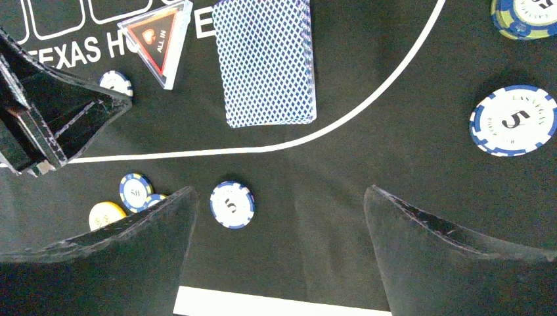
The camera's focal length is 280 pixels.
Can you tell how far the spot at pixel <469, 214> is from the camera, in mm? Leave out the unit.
187
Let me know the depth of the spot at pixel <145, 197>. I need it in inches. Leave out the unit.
10.6
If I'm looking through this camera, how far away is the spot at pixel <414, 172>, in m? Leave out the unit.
0.194
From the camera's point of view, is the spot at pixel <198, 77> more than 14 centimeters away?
Yes.
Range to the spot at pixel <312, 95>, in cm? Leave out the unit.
19.6
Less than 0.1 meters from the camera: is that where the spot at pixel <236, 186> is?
No.
